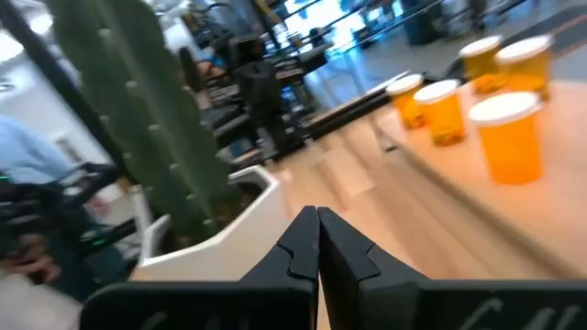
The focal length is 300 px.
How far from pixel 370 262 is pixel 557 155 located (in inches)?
11.79

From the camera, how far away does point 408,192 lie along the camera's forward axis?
387mm

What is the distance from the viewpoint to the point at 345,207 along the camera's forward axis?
1.399 feet

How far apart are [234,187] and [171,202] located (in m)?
0.055

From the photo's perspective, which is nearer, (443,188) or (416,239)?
(416,239)

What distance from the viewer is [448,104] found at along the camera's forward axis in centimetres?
32.8

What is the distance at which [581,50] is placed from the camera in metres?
2.083

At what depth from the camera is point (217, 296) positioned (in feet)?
0.114

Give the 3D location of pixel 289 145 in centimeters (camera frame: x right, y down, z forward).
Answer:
(-0.6, -5.3, 72.7)

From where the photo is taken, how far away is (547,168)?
0.256m

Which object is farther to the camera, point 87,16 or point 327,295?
point 87,16

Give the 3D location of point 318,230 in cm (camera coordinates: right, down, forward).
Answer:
(0.8, 1.8, 8.5)

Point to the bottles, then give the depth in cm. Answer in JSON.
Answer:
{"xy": [508, 132], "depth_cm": 23.5}

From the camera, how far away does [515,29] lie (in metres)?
2.678

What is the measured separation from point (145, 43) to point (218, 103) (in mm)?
344

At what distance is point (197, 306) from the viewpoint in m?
0.035

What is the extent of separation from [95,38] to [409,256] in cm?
31.9

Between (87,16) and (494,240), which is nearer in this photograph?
(87,16)
